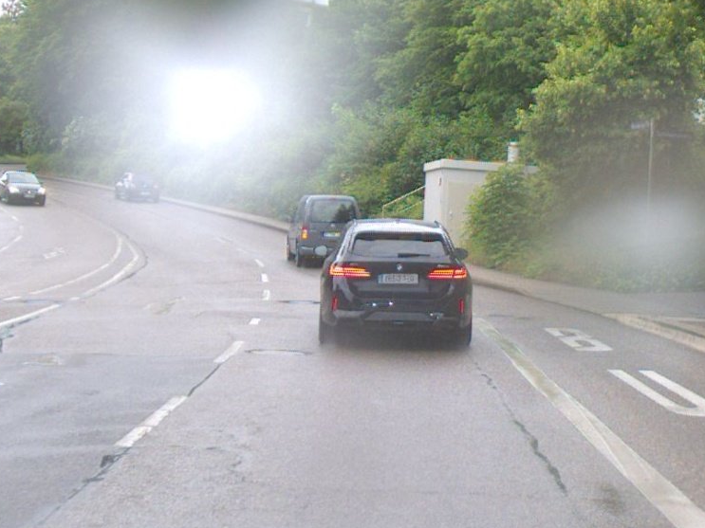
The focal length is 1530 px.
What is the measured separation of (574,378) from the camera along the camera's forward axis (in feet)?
51.2

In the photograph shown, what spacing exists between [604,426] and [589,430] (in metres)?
0.33

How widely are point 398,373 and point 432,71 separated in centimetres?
4984

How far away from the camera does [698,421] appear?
40.2 ft

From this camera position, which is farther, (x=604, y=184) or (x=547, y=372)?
(x=604, y=184)

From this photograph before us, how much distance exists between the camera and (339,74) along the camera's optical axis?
78057 millimetres

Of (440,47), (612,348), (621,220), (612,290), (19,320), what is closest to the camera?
(612,348)

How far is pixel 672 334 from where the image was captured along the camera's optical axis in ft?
70.4

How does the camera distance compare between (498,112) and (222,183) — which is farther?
(222,183)

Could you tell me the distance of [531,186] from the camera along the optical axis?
4321cm

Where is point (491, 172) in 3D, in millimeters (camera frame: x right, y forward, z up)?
(4385, 48323, 2791)

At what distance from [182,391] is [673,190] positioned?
24.9m

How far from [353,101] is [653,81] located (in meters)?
38.0

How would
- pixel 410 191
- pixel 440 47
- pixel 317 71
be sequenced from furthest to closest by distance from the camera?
pixel 317 71 → pixel 440 47 → pixel 410 191

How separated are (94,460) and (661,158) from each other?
93.0ft

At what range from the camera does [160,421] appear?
39.1ft

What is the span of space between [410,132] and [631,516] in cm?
5021

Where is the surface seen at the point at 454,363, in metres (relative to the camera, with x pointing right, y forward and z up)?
(1.17, 17.54, -1.09)

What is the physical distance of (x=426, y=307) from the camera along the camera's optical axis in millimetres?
17833

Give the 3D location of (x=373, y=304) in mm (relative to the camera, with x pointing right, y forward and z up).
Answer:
(243, 17753, -448)

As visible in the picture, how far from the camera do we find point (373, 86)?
7241cm

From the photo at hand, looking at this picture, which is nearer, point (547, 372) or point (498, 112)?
point (547, 372)

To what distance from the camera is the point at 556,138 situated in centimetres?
3730
